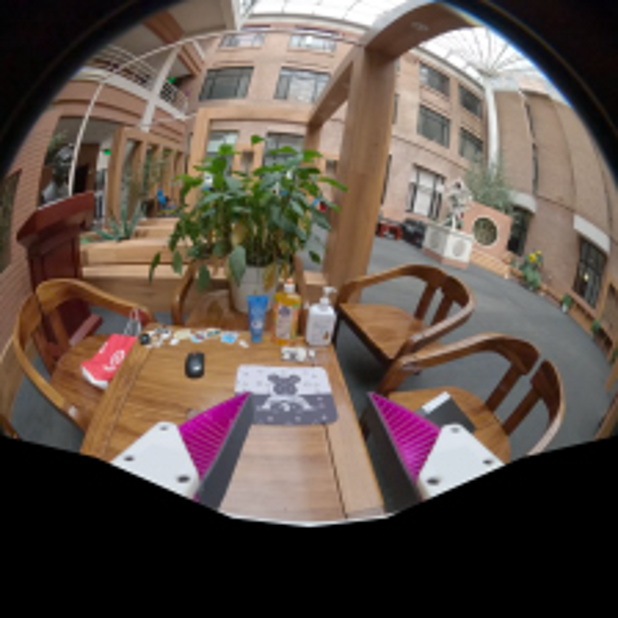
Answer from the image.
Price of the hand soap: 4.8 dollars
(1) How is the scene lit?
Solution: Bright, diffuse daylight
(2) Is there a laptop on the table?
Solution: No, there isn't.
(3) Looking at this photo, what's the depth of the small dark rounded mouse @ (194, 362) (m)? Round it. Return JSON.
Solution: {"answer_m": 0.6}
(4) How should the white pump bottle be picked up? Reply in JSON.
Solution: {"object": "white pump bottle", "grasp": "around the body from the side", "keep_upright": true, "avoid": "pressing the pump"}
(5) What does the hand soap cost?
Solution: The hand soap costs 4.8 dollars.
